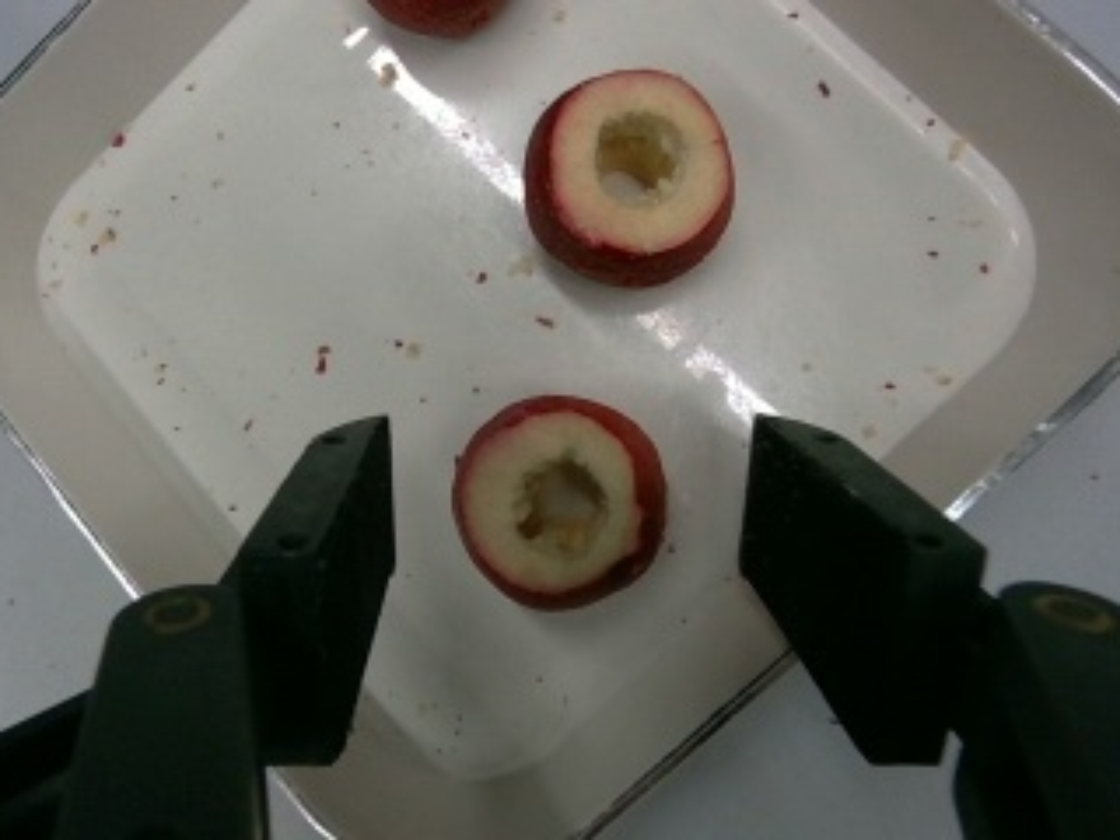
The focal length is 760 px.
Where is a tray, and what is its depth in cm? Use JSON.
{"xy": [239, 267], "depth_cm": 13.5}
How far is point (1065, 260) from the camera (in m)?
0.11
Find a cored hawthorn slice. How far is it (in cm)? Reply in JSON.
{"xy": [558, 481], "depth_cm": 10.7}
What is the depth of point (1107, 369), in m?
0.10
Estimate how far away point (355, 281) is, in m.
0.13
